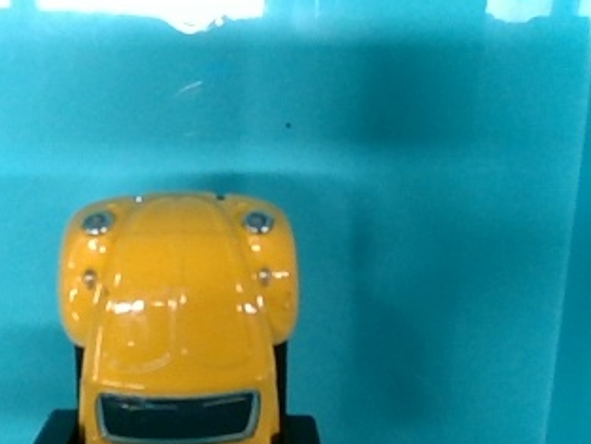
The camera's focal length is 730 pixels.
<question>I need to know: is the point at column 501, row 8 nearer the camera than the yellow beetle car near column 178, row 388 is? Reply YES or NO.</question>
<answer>NO</answer>
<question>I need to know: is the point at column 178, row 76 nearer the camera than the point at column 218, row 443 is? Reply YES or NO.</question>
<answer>NO</answer>
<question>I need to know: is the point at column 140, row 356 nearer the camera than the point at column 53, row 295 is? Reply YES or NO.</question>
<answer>YES</answer>
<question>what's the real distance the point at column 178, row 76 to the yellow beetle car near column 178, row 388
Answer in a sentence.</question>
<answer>I get 0.097 meters.</answer>
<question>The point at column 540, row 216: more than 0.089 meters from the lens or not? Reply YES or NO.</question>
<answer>YES</answer>
